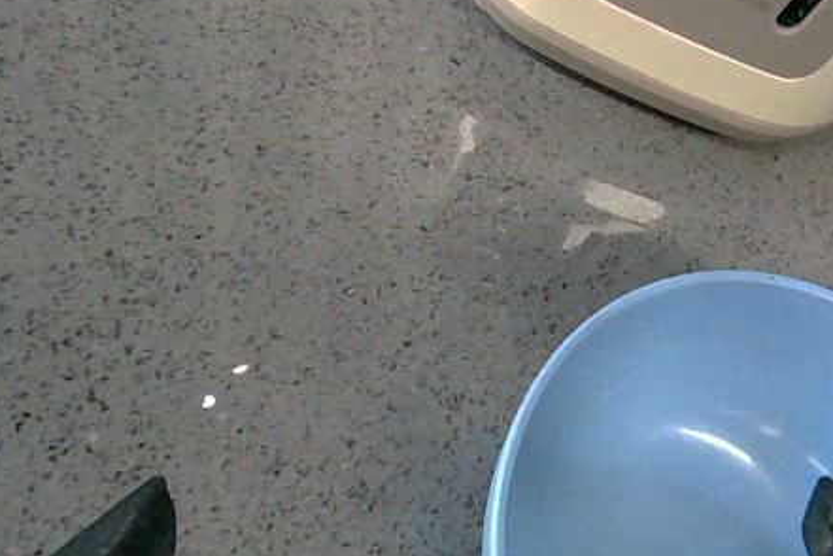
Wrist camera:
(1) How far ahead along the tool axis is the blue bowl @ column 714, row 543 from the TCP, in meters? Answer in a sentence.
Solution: Moving straight along its axis, the tool tip reaches the level of the blue bowl @ column 714, row 543 after 0.075 m.
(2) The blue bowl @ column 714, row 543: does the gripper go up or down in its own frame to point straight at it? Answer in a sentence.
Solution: In gripper coordinates, pointing straight at the blue bowl @ column 714, row 543 requires the gripper to move down.
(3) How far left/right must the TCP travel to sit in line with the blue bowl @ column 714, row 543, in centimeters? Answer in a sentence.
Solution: The off-center distance of the blue bowl @ column 714, row 543 from the gripper centerline is 7.5 cm to the right.
